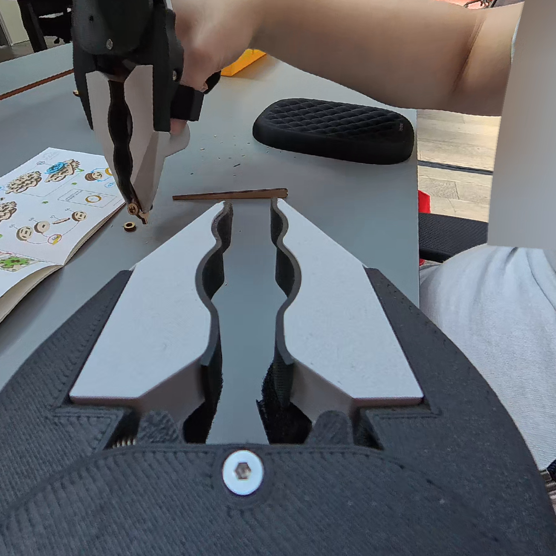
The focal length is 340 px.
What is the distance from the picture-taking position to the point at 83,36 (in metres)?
0.203

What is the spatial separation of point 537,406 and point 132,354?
215 millimetres

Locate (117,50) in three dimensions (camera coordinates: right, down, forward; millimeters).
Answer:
(-106, -150, 199)

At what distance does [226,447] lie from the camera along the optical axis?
0.058m

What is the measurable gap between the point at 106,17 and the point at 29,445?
0.247 m

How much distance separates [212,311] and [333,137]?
12.90 inches

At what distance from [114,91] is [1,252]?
0.472ft

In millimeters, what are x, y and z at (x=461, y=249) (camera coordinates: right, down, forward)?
(222, -41, 440)

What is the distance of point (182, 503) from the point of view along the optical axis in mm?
51

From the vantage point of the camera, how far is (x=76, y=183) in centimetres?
30.8

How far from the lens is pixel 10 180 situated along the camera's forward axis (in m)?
0.305

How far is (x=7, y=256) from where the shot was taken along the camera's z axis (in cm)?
22.8

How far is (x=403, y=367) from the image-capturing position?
0.243 ft

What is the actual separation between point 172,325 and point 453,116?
280.8cm

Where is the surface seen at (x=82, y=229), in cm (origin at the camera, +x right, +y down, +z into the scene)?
(-15.6, -4.0, 25.6)

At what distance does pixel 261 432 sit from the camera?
176 mm

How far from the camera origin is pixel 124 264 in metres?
0.243
